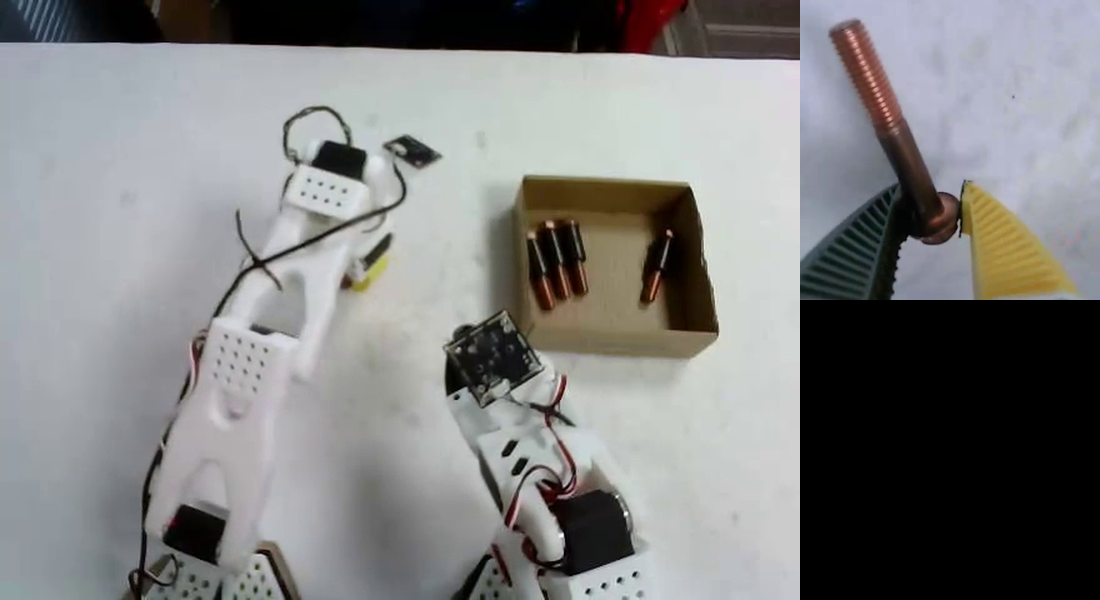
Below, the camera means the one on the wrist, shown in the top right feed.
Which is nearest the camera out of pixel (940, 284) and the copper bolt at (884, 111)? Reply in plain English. Pixel (940, 284) and the copper bolt at (884, 111) differ in depth, and the closer of them is the copper bolt at (884, 111).
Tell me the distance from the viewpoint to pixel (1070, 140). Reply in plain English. In camera coordinates, pixel (1070, 140) has a depth of 14.1 cm.
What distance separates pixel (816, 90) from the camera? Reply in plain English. The camera is separated from pixel (816, 90) by 13.0 cm.
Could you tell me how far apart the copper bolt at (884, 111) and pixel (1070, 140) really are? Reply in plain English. The segment joining the copper bolt at (884, 111) and pixel (1070, 140) has a length of 8.0 cm.
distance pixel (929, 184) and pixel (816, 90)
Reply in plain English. As the crow flies, pixel (929, 184) to pixel (816, 90) is 5.8 cm.
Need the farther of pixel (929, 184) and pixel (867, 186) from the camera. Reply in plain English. Of pixel (929, 184) and pixel (867, 186), the one with the larger depth is pixel (867, 186).
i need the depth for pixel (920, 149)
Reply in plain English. Pixel (920, 149) sits 14.3 cm from the camera.
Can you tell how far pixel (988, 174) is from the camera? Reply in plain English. Judging by eye, pixel (988, 174) is 14.9 cm from the camera.
